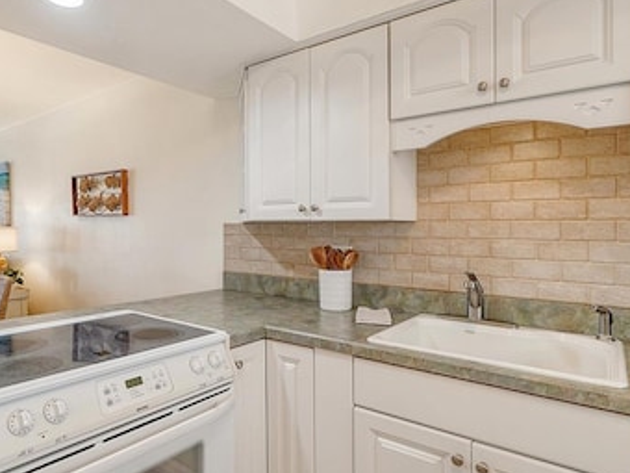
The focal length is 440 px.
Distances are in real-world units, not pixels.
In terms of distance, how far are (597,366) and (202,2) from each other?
1732mm

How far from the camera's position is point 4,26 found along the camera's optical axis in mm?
1484

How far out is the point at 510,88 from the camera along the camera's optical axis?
5.00ft

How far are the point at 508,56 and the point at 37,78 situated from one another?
3.09 meters

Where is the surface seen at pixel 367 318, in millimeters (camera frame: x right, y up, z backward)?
(185, -323, -1796)

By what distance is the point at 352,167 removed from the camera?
1.82 m

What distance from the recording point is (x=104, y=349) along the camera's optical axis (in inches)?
47.2

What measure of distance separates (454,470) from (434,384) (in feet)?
0.77

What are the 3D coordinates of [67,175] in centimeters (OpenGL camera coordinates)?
(-224, 55, -366)

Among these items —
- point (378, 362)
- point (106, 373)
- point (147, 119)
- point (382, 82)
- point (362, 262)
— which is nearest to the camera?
point (106, 373)

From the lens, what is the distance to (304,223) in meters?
2.27

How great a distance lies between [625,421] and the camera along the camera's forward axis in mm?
1121

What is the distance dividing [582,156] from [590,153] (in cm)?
2

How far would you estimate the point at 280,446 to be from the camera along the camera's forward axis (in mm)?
1600

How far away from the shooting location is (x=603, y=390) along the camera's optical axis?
1143 millimetres

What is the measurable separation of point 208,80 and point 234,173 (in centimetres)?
53

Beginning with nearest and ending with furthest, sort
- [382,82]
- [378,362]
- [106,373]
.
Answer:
[106,373] → [378,362] → [382,82]

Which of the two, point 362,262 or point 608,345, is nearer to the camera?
point 608,345

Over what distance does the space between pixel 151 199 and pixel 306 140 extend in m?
1.55

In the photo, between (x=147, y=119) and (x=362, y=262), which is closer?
(x=362, y=262)

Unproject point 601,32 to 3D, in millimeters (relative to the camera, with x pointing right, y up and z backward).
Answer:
(767, 563, -1423)

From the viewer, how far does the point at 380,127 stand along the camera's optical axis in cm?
175

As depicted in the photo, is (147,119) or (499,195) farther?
(147,119)
